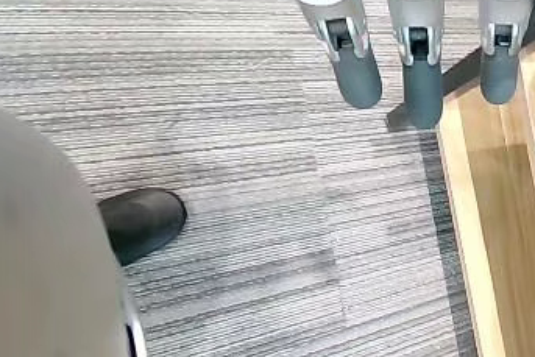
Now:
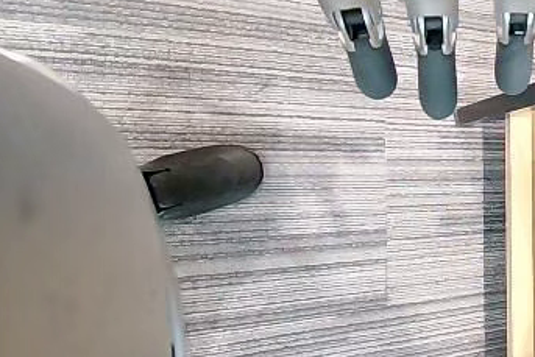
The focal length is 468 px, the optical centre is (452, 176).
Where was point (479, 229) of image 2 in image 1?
[431, 232]
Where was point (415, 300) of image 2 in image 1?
[376, 315]
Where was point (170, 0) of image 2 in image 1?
[58, 50]
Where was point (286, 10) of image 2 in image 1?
[185, 41]
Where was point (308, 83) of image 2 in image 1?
[221, 112]
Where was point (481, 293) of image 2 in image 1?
[444, 296]
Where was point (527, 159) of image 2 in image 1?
[463, 152]
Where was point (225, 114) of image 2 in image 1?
[135, 158]
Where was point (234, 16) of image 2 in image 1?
[130, 55]
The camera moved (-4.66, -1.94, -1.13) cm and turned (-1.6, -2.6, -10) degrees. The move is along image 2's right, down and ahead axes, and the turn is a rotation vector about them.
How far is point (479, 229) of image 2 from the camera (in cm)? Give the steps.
Same point in image 1: (431, 232)
Lens distortion: small
Corrected for the turn = (431, 232) rotated by (1.6, 2.6, 10) degrees = (444, 216)
Parallax in x = 444 - 479 = -35 px
Pixels from centre = 444 - 452 = -8 px
Depth = (focal length × move right - pixels from centre × move ahead) / parallax = (468 × (-4.66) - (-8) × (-1.13)) / (-35) = (-2180.88 - 9.04) / (-35) = -2189.92 / (-35) = 62.6 cm
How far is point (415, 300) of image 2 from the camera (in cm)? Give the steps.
Same point in image 1: (376, 315)
Lens distortion: small
Corrected for the turn = (376, 315) rotated by (1.6, 2.6, 10) degrees = (377, 287)
Parallax in x = 377 - 415 = -38 px
Pixels from centre = 377 - 452 = -75 px
Depth = (focal length × move right - pixels from centre × move ahead) / parallax = (468 × (-4.66) - (-75) × (-1.13)) / (-38) = (-2180.88 - 84.75) / (-38) = -2265.63 / (-38) = 59.6 cm
